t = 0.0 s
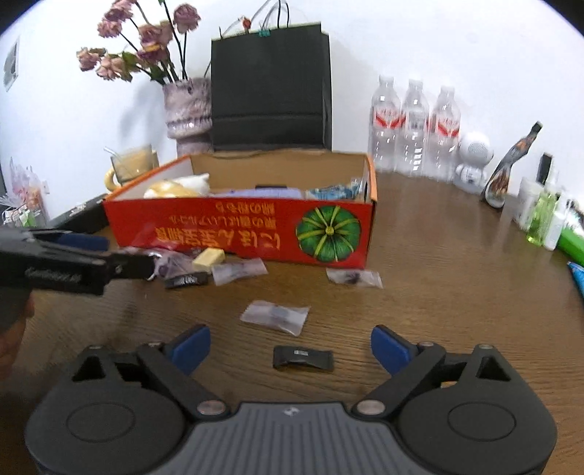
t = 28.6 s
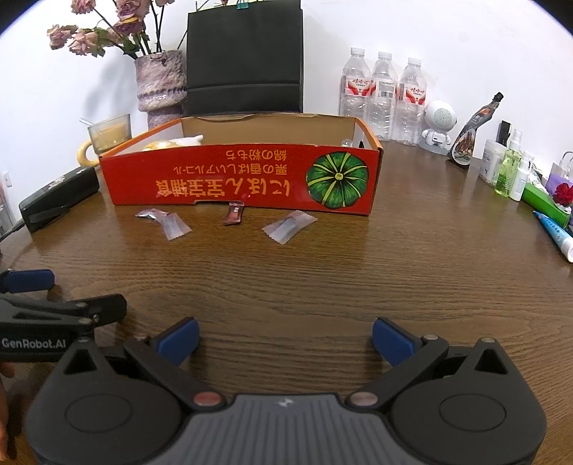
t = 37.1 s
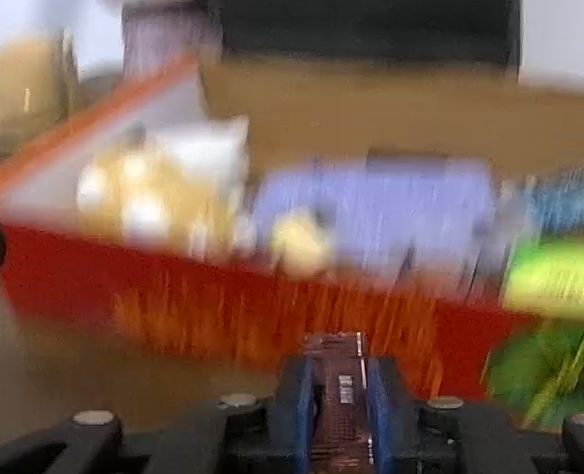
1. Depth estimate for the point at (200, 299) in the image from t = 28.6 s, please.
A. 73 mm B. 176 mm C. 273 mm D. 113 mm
B. 176 mm
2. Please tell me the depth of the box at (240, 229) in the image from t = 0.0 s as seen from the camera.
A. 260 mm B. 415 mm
A. 260 mm
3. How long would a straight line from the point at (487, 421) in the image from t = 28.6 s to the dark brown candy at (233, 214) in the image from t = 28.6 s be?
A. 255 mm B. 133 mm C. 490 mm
A. 255 mm
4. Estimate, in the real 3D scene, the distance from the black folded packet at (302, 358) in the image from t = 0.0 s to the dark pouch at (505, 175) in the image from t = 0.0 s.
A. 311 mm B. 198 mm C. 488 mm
C. 488 mm
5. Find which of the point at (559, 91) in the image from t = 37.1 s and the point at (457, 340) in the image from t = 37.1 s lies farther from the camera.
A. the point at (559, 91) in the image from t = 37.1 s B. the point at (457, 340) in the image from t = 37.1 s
A. the point at (559, 91) in the image from t = 37.1 s
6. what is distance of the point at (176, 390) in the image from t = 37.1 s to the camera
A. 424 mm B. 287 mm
B. 287 mm
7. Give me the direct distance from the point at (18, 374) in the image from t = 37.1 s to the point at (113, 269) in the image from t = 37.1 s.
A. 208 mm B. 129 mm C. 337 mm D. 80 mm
D. 80 mm
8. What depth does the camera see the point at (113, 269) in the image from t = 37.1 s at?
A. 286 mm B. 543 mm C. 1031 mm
A. 286 mm
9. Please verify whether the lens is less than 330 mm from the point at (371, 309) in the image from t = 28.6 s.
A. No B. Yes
B. Yes
